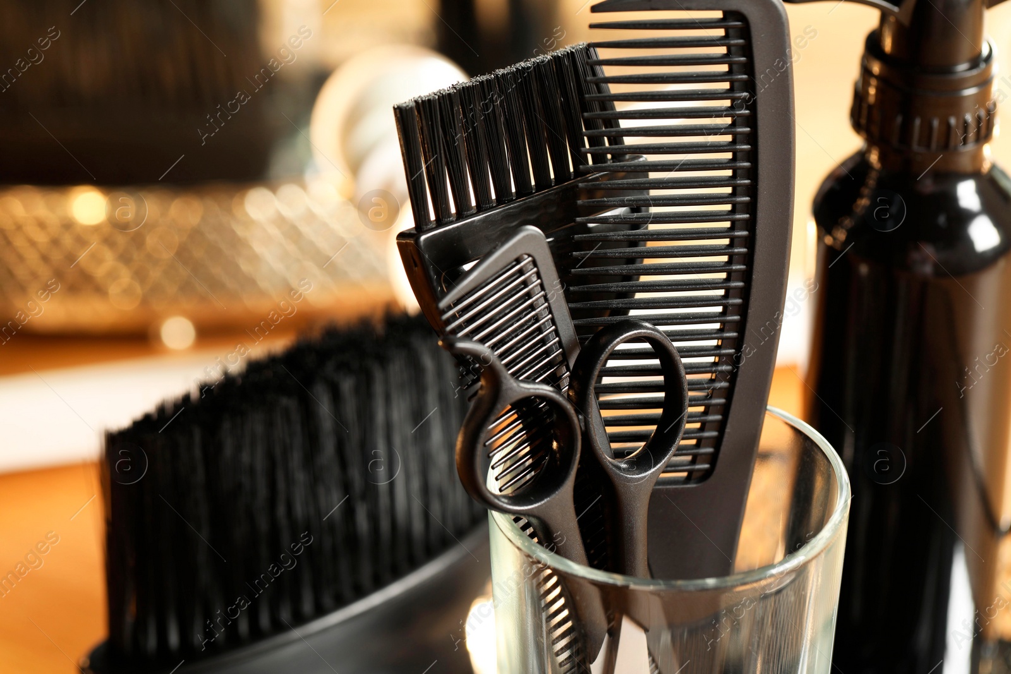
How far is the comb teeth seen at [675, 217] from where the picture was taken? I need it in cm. ~32.1 centimetres
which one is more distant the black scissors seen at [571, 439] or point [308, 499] point [308, 499]
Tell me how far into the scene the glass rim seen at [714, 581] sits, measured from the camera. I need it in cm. ~28.9 centimetres
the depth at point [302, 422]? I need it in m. ~0.440 metres
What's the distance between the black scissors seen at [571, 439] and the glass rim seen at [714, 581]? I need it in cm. ~3.8 centimetres
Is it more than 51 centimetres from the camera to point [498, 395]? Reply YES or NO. NO
